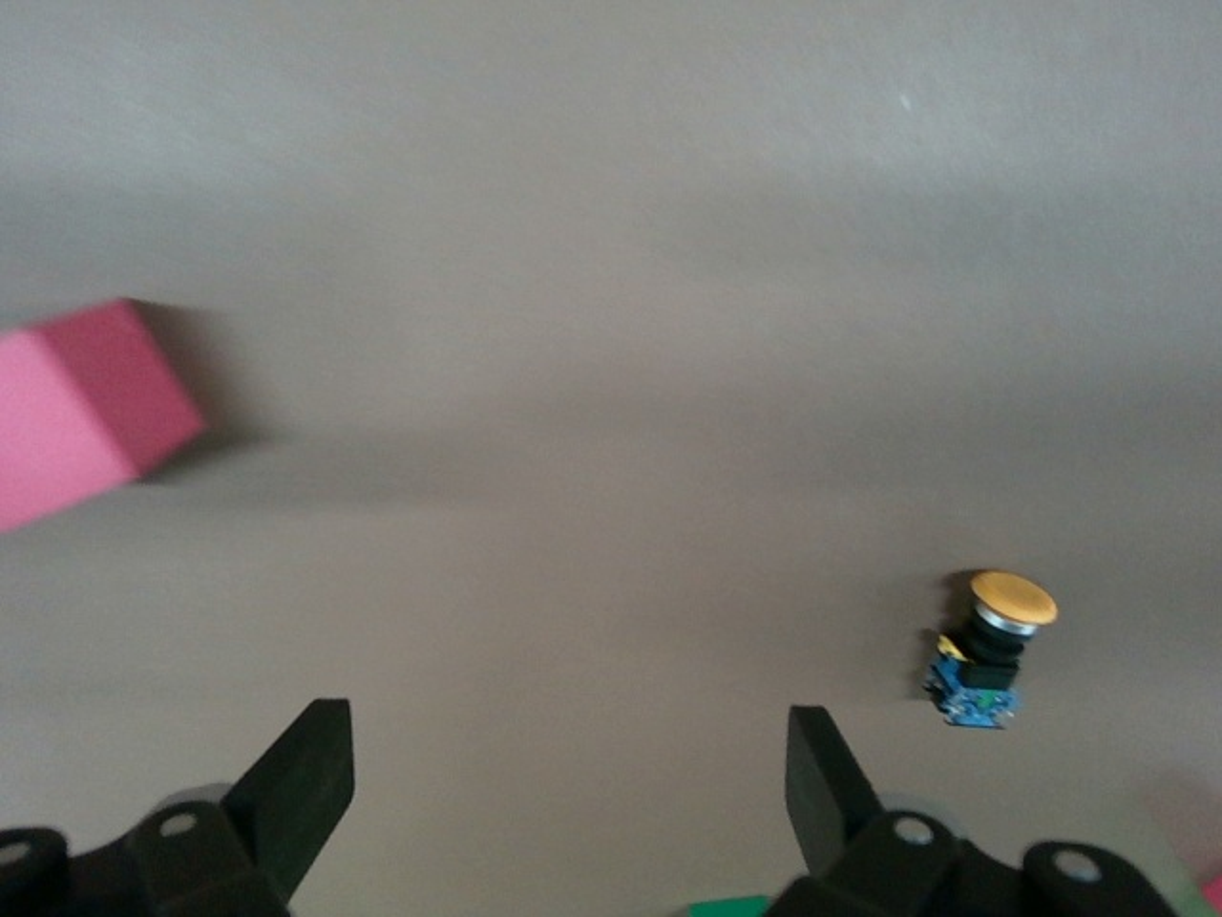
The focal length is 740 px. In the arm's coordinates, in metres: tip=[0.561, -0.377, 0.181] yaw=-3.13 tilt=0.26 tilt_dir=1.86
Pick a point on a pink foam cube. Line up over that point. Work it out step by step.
Pink foam cube: at (96, 409)
Where the gripper would land: (562, 469)
Error right in the picture ≈ -0.160 m
Error up in the picture ≈ 0.051 m
Picture right, in the arm's axes = (cos(yaw), sin(yaw)) = (cos(-3.13), sin(-3.13)) = (-1.000, -0.012)
Picture up, in the arm's axes = (-sin(yaw), cos(yaw)) = (0.012, -1.000)
Move = error right · picture right + error up · picture up = -0.160 · (-1.000, -0.012) + 0.051 · (0.012, -1.000) = (0.161, -0.049) m
Target = tip + move = (0.561, -0.377) + (0.161, -0.049) = (0.722, -0.426) m
Distance to move = √(0.161² + (-0.049)²) = 0.168 m
Lined up before moving (within 0.02 m)? 0.168 ≥ 0.02, so no
